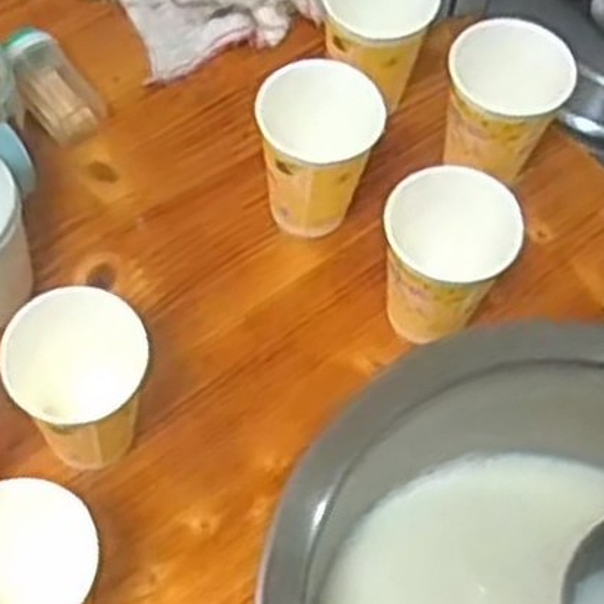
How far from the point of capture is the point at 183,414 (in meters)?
0.71

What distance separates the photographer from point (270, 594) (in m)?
0.50

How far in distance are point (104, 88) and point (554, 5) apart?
62.3cm

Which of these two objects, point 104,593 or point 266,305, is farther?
point 266,305

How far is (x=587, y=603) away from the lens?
20.80 inches

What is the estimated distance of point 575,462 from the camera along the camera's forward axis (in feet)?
2.08

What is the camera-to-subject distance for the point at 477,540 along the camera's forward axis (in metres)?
0.62

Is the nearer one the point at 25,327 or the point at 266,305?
the point at 25,327

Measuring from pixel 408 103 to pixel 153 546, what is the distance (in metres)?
0.36

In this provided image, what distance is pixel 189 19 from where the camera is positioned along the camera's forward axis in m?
0.85

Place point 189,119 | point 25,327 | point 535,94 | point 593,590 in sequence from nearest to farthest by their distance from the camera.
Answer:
1. point 593,590
2. point 25,327
3. point 535,94
4. point 189,119

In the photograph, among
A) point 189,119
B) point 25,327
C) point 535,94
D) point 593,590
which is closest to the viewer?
point 593,590

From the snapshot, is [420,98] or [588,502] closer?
[588,502]

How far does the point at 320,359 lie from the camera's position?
0.74 metres

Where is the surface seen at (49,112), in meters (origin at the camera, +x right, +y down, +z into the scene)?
(-0.174, -0.131, 0.781)

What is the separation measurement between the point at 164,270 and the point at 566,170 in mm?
278

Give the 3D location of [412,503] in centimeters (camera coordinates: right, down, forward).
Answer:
(5.8, 10.7, 62.4)

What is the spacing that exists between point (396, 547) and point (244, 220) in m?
0.26

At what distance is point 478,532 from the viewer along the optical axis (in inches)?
24.60

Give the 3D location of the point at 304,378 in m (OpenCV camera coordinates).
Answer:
(0.001, 0.048, 0.731)

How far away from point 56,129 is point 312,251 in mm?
196

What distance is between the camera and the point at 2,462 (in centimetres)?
67.8

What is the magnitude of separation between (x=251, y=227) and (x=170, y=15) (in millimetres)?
192
